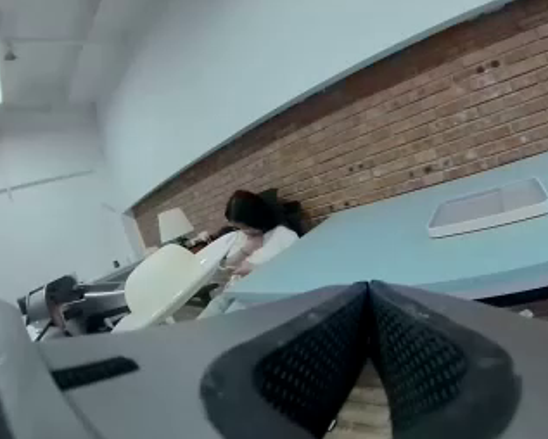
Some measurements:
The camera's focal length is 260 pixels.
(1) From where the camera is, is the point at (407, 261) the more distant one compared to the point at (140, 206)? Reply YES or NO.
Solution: NO
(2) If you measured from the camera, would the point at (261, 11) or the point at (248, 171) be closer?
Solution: The closer one is the point at (261, 11).
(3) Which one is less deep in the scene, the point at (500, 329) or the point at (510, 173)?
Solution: The point at (500, 329) is closer to the camera.
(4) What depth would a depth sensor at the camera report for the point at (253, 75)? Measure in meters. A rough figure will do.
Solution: Roughly 1.4 m from the viewpoint.
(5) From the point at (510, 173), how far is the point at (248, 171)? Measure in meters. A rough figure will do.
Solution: Looks like 1.6 m.
